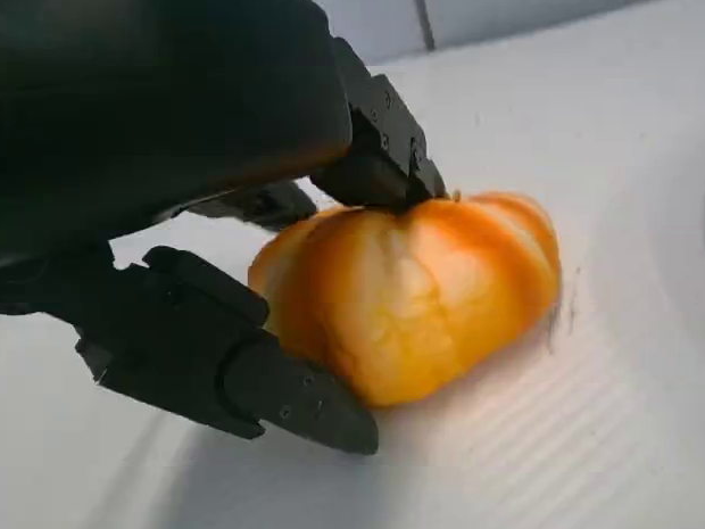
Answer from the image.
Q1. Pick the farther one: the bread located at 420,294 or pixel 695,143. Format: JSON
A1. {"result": "pixel 695,143"}

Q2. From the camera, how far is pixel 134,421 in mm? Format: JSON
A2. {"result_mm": 188}

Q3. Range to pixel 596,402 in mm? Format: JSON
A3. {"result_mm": 130}

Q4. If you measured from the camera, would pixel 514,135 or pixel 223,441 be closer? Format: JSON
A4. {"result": "pixel 223,441"}

